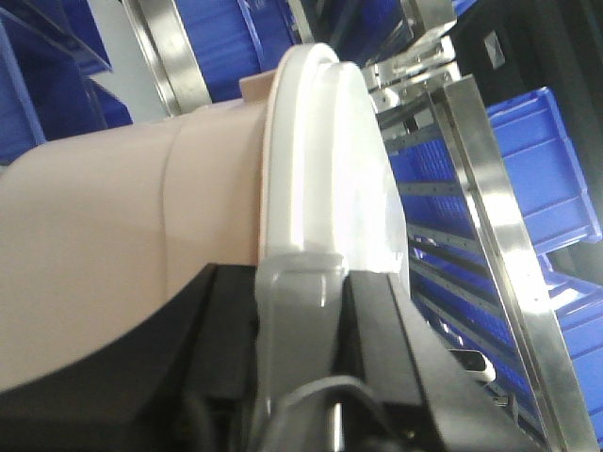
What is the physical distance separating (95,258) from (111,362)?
77 millimetres

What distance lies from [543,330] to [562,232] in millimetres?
229

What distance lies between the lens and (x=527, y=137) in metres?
0.993

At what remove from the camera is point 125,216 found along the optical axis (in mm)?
138

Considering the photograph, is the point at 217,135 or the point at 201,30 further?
the point at 201,30

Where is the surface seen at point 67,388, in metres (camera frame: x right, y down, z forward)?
(-0.030, 0.024, 0.062)

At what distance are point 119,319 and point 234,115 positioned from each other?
0.071 meters

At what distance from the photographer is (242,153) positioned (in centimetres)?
13.0

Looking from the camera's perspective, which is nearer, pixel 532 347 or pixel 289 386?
pixel 289 386

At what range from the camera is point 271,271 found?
10.2cm

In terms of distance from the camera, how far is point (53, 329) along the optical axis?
0.145m

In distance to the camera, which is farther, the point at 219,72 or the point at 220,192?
the point at 219,72

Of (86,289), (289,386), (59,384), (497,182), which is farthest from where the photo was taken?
(497,182)

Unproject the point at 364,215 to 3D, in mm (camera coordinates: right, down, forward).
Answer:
(24, 3, 151)

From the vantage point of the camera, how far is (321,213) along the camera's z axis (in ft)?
0.359

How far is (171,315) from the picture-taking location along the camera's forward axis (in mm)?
87

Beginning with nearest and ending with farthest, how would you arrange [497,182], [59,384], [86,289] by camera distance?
[59,384] → [86,289] → [497,182]

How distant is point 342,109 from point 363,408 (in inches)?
3.19

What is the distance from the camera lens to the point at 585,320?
106.0 centimetres

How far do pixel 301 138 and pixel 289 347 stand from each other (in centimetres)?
5.1

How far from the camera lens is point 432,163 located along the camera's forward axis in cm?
100.3

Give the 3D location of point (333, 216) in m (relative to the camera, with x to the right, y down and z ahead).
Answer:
(0.010, 0.003, 0.109)

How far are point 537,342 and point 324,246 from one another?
980 millimetres
